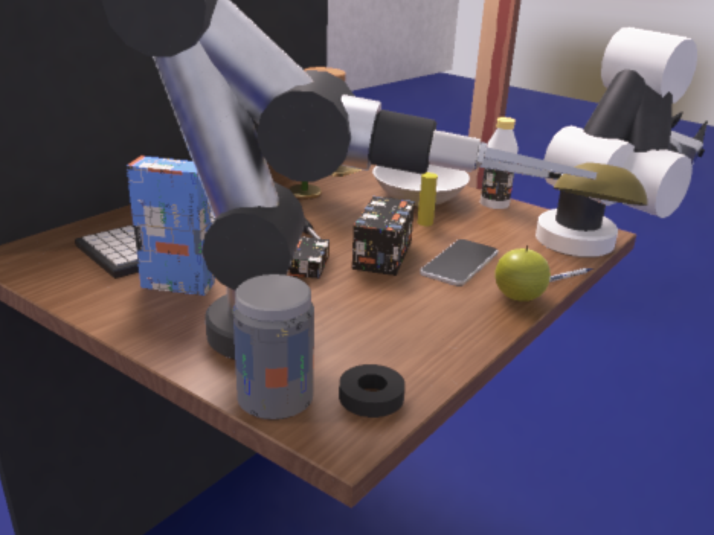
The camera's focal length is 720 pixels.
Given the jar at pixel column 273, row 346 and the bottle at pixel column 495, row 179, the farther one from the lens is the bottle.
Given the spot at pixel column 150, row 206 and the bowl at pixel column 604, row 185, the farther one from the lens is the spot at pixel column 150, row 206.
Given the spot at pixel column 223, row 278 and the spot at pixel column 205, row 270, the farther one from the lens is the spot at pixel column 205, row 270.
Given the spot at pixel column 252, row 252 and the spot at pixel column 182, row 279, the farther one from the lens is the spot at pixel column 182, row 279.
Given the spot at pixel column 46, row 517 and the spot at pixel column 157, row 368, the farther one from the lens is the spot at pixel column 46, row 517.
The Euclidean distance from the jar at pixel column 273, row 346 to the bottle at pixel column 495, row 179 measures 703mm.
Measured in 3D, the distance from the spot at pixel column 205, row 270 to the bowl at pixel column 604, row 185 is 511mm.
